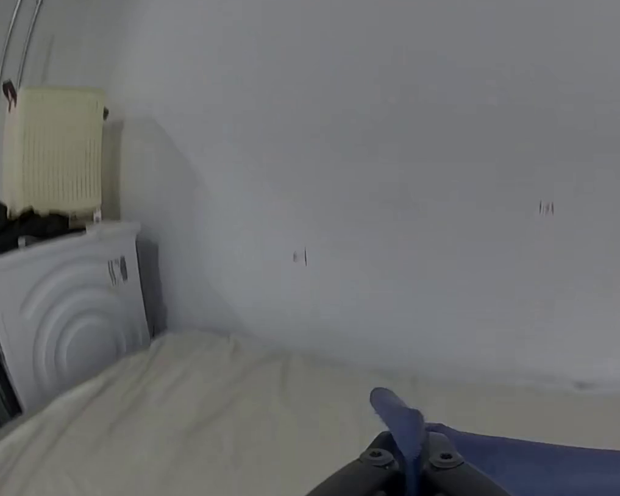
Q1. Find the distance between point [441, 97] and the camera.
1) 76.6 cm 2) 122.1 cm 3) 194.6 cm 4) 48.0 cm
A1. 1) 76.6 cm

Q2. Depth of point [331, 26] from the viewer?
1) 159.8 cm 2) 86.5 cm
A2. 2) 86.5 cm

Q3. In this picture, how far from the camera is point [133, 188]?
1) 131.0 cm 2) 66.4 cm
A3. 1) 131.0 cm

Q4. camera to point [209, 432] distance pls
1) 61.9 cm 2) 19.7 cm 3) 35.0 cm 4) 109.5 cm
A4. 1) 61.9 cm

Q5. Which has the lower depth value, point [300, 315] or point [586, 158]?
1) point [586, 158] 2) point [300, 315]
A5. 1) point [586, 158]

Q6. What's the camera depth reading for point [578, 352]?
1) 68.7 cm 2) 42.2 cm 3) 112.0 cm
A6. 1) 68.7 cm

